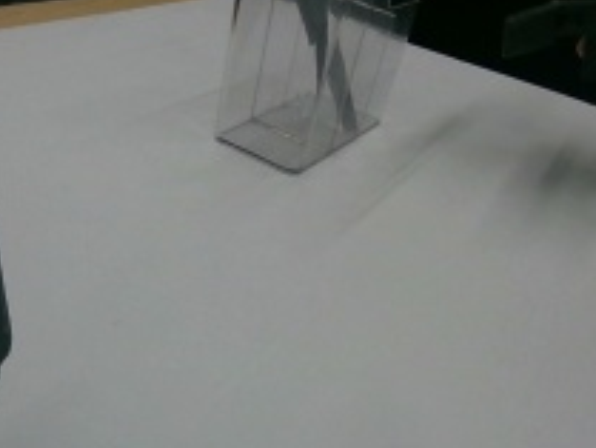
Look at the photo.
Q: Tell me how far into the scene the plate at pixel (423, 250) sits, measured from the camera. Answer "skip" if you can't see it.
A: skip
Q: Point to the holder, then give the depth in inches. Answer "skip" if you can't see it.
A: (315, 55), 13.1 in
